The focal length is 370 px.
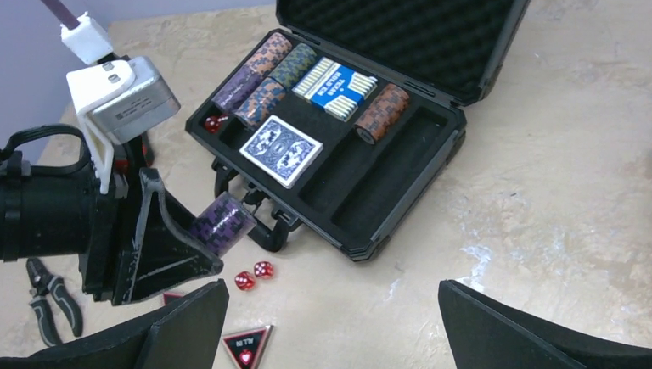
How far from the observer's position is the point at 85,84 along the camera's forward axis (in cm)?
20.0

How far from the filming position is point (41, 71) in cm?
71.1

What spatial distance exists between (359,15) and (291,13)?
4.81 inches

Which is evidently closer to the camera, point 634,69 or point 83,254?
point 83,254

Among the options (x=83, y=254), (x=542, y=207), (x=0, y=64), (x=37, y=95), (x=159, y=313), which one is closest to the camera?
(x=159, y=313)

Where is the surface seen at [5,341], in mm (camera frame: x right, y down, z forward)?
(-463, 227, 536)

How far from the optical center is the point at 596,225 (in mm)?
373

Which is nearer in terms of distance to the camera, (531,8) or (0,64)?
(531,8)

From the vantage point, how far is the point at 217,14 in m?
0.71

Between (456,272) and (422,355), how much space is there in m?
0.09

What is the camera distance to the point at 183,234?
26.5 cm

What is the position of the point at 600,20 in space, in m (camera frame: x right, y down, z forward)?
(0.359, -0.214, 0.470)

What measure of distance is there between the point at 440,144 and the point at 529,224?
0.428 ft

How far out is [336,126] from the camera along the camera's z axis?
0.46 m

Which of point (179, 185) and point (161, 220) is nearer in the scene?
point (161, 220)

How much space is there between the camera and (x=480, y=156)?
1.450ft

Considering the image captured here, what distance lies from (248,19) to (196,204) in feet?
1.19

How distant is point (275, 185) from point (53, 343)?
0.38 metres

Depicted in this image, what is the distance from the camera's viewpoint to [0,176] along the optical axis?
21.1cm

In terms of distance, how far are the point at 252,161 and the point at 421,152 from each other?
0.680 ft

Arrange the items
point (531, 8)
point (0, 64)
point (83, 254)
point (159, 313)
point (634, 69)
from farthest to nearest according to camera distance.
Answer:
point (0, 64) > point (531, 8) > point (634, 69) > point (83, 254) > point (159, 313)

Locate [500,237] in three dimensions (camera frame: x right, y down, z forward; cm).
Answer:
(19.2, 5.8, 39.7)

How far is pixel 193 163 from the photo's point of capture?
22.57 inches
